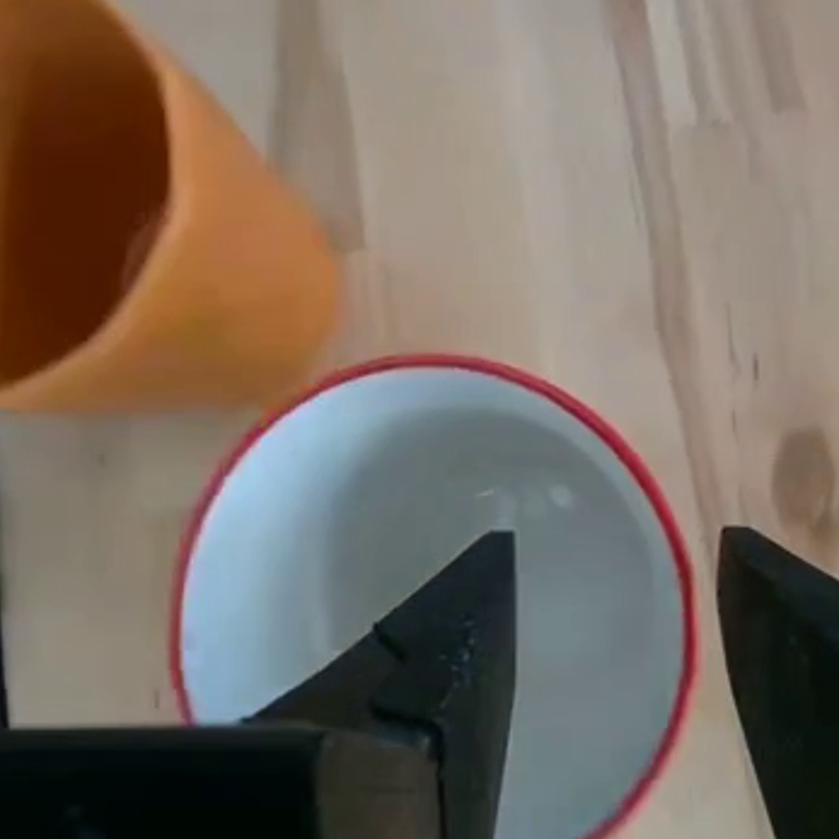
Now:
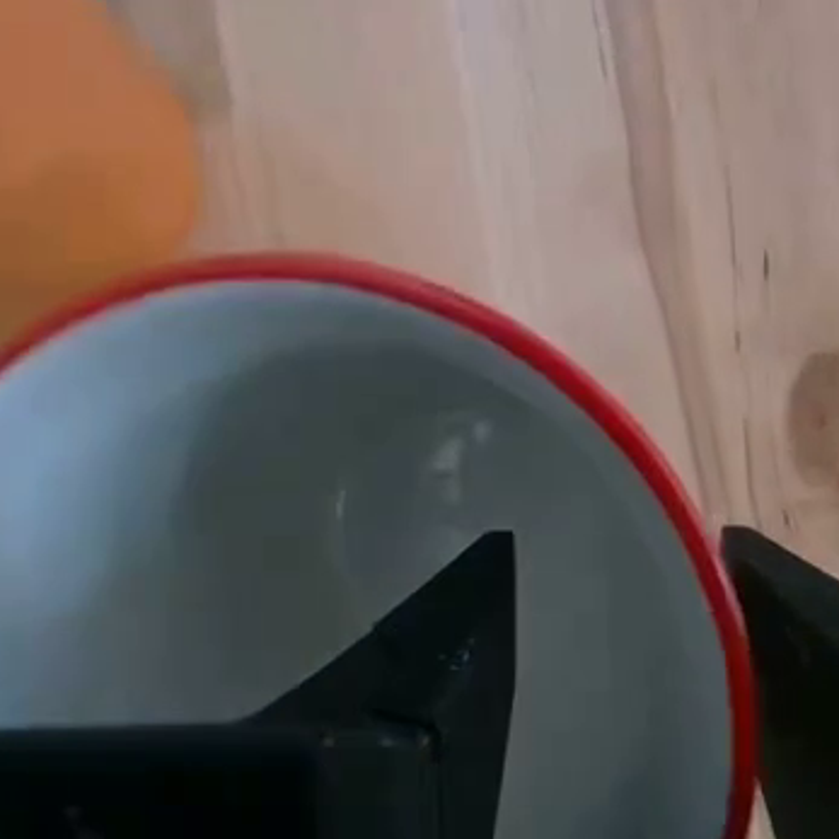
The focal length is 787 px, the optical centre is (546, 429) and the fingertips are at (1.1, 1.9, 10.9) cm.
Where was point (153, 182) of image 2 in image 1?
[314, 303]
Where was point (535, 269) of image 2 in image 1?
[582, 367]
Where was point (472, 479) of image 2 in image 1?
[530, 517]
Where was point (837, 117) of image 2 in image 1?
[810, 259]
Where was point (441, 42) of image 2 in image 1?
[517, 205]
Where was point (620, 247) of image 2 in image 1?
[647, 354]
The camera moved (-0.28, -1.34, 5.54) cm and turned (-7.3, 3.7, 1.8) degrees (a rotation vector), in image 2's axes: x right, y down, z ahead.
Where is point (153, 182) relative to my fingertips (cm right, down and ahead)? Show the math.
In image 1: (314, 303)
Lens distortion: small
With the camera's turn undone = (314, 303) rotated by (7.3, -3.7, -1.8) degrees = (244, 202)
Parallax in x = 244 - 153 = 91 px
Pixels from centre = 244 - 546 = -302 px
Depth = (focal length · move right - pixels from centre · move ahead) / parallax = (787 · (-0.28) - (-302) · 5.54) / 91 = (-220.36 - (-1673.08)) / 91 = 1452.72 / 91 = 16.0 cm
Right of the camera = (x - centre x) · depth / focal length = (153 - 546) · 16.0 / 787 = -8.0 cm
Down from the camera = (y - centre y) · depth / focal length = (182 - 429) · 16.0 / 787 = -5.0 cm
From the fingertips = (right, down, depth) - fingertips = (-8.0, -5.0, 16.0) - (1.1, 1.9, 10.9) = (-9.1, -6.9, 5.1) cm
Between the fingers? no
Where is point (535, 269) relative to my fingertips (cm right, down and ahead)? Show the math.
In image 1: (582, 367)
Lens distortion: small
With the camera's turn undone = (582, 367) rotated by (7.3, -3.7, -1.8) degrees = (528, 264)
Parallax in x = 528 - 535 = -7 px, too small to triangulate
Estimated depth ≈ 17.1 cm
Right of the camera = (x - centre x) · depth / focal length = (535 - 546) · 17.1 / 787 = -0.2 cm
Down from the camera = (y - centre y) · depth / focal length = (269 - 429) · 17.1 / 787 = -3.5 cm
From the fingertips = (right, down, depth) - fingertips = (-0.2, -3.5, 17.1) - (1.1, 1.9, 10.9) = (-1.3, -5.4, 6.2) cm
Between the fingers? no
